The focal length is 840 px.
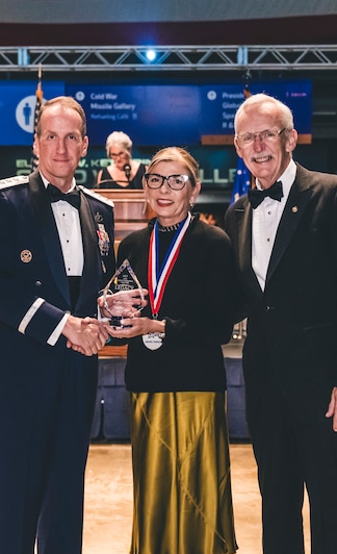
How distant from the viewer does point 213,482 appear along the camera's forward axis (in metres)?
2.67

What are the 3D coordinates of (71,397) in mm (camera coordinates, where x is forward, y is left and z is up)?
(2554, 298, -369)

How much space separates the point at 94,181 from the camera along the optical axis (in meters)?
12.5

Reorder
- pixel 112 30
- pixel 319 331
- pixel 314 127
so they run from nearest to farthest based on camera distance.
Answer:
1. pixel 319 331
2. pixel 112 30
3. pixel 314 127

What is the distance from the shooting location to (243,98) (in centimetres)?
1094

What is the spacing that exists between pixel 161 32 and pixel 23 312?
25.6 feet

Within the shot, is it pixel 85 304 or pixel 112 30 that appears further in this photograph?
pixel 112 30

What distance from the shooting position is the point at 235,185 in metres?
9.43

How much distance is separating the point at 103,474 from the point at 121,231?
1.69 m

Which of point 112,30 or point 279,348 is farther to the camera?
point 112,30

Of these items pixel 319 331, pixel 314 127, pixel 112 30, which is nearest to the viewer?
pixel 319 331

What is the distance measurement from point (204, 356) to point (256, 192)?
55 centimetres

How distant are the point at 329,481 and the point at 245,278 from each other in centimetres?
65

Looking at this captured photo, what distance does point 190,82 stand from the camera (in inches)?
477

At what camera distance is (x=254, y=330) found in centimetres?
260

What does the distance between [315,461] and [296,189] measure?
81cm

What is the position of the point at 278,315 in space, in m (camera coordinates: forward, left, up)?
(2.47, -0.32, -0.11)

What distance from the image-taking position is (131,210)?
5.78 meters

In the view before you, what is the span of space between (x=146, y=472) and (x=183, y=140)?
9.14 metres

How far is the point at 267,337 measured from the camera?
2.52 meters

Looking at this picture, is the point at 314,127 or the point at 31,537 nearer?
the point at 31,537

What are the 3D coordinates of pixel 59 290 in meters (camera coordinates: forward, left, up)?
(2.53, 0.33, -0.04)

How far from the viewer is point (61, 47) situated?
9.05m
